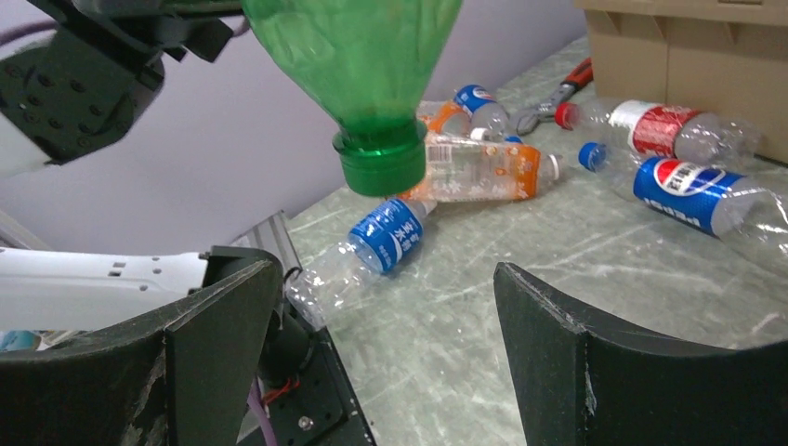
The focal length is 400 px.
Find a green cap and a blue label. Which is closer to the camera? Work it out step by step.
Green cap: pixel (384, 171), depth ≈ 13.0 cm
Blue label: pixel (389, 229), depth ≈ 46.2 cm
Depths: 13.0 < 46.2
Answer: green cap
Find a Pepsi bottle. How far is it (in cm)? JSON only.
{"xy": [731, 206], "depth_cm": 32.5}
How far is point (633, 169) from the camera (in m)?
0.40
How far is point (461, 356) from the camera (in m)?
0.38
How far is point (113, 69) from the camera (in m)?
0.20
